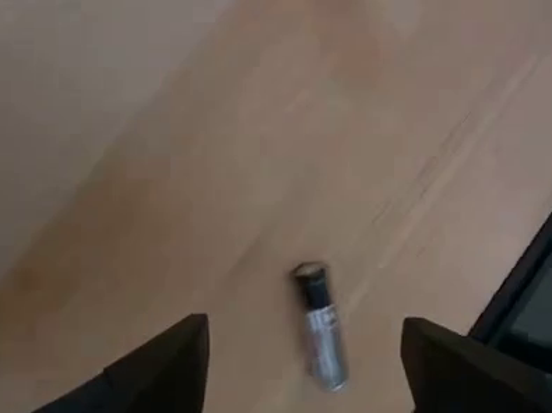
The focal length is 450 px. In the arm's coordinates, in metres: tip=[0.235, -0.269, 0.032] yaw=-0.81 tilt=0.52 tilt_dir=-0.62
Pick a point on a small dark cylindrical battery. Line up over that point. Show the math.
Small dark cylindrical battery: at (310, 276)
Going straight down, the gripper lands at: (244, 296)
Offset right in the image ~ 0.020 m
Offset up in the image ~ 0.004 m
Image right, in the arm's axes = (cos(yaw), sin(yaw)) = (cos(-0.81), sin(-0.81)) = (0.689, -0.724)
Image up, in the arm's axes = (-sin(yaw), cos(yaw)) = (0.724, 0.689)
Move = offset right * image right + offset up * image up = 0.020 * (0.689, -0.724) + 0.004 * (0.724, 0.689) = (0.017, -0.012) m
New position = tip + move = (0.235, -0.269) + (0.017, -0.012) = (0.252, -0.281) m
Distance to move = sqrt(0.017**2 + (-0.012)**2) = 0.021 m
Already lined up (within 0.02 m)? 0.021 >= 0.02, so no
